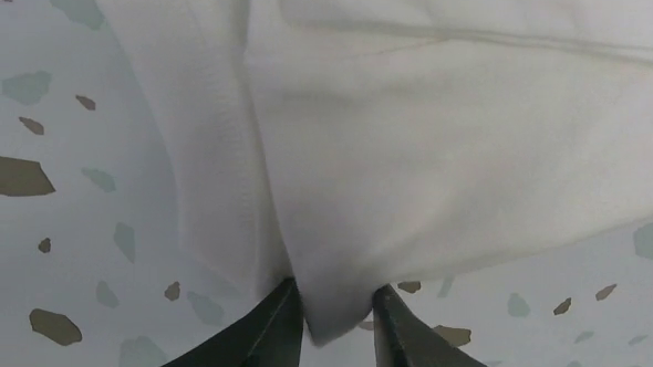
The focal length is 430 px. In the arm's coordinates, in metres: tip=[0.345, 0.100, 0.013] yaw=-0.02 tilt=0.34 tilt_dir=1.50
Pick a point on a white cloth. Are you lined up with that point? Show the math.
White cloth: at (441, 111)
Spot straight below the gripper: (337, 273)
Error right in the picture ≈ 0.032 m
Error up in the picture ≈ 0.059 m
Picture right, in the arm's axes = (cos(yaw), sin(yaw)) = (cos(-0.02), sin(-0.02)) = (1.000, -0.020)
Picture up, in the arm's axes = (-sin(yaw), cos(yaw)) = (0.020, 1.000)
Move = error right × picture right + error up × picture up = 0.032 × (1.000, -0.020) + 0.059 × (0.020, 1.000) = (0.033, 0.058) m
New position = tip + move = (0.345, 0.100) + (0.033, 0.058) = (0.378, 0.158) m
Distance to move = √(0.033² + 0.058²) = 0.067 m
Lined up (within 0.02 m)? 0.067 ≥ 0.02, so no
